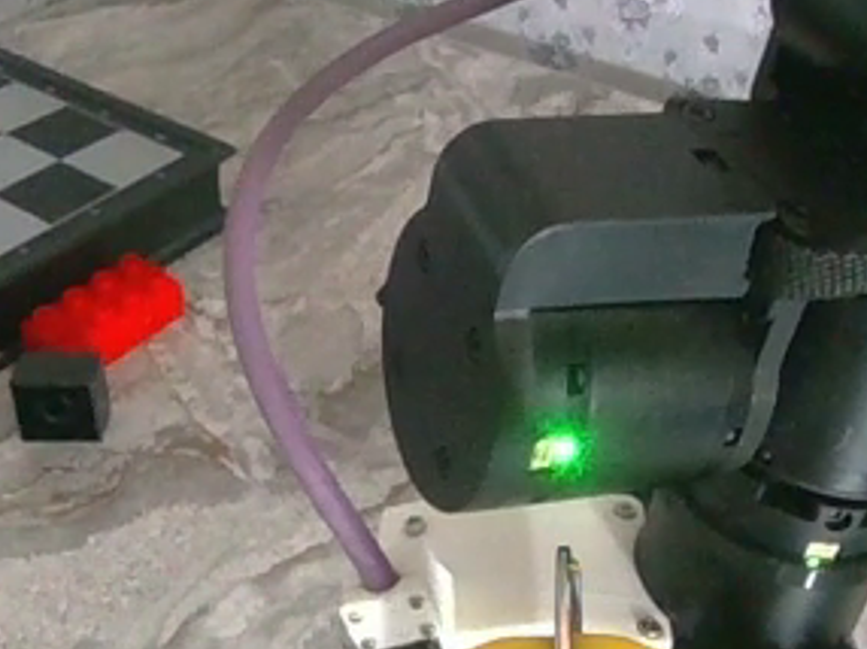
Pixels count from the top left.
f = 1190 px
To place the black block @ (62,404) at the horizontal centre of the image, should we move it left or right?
right

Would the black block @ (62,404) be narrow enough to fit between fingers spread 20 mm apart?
no

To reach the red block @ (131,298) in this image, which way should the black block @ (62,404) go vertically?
up

